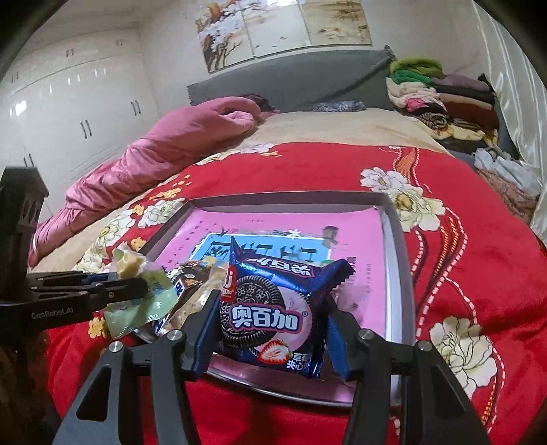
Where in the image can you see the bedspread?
(478, 239)

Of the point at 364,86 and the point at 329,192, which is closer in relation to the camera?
the point at 329,192

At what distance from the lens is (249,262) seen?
0.101 m

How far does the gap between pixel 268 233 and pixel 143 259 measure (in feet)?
0.489

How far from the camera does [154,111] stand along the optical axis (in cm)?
216.8

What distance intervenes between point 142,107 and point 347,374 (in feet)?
10.359

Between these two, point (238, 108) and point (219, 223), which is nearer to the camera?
point (219, 223)

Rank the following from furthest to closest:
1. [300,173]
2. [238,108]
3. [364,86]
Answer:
[364,86], [238,108], [300,173]

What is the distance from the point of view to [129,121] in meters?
1.867

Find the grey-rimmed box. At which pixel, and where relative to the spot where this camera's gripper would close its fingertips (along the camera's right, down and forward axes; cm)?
[398,239], offset (12.0, -3.6, 4.5)

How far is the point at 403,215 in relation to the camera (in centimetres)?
22.8

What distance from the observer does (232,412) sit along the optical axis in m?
0.106

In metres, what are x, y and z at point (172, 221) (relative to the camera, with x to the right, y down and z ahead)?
(-0.154, -0.029, 0.302)

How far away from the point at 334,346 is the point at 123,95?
10.151 feet

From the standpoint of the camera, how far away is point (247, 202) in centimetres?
30.6

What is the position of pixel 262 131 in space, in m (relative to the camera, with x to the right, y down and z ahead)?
(-0.045, -0.552, 0.970)

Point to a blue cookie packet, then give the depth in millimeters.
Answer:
(270, 308), 89 millimeters

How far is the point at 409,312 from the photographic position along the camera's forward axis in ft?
0.382

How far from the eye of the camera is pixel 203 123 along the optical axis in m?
0.693

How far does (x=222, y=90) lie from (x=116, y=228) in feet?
6.953
